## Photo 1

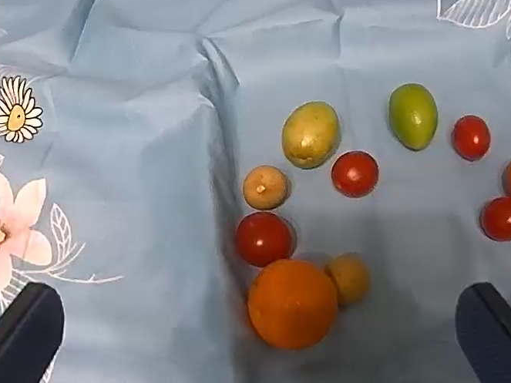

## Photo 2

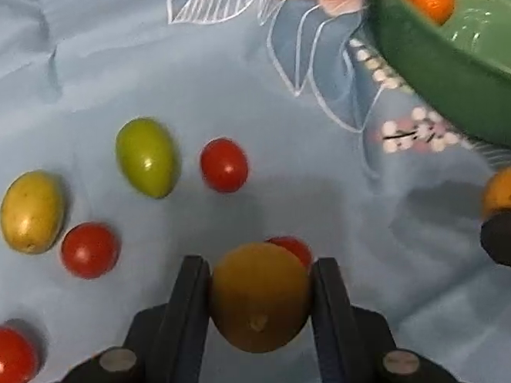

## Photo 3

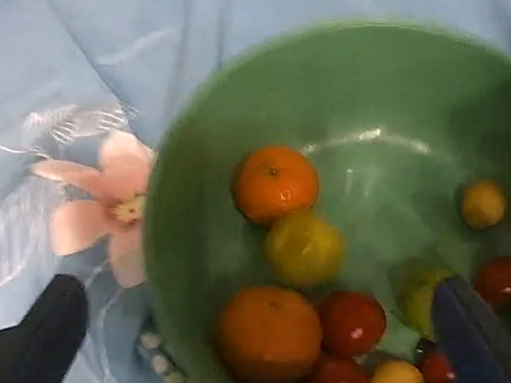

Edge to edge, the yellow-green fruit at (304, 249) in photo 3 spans 4cm.
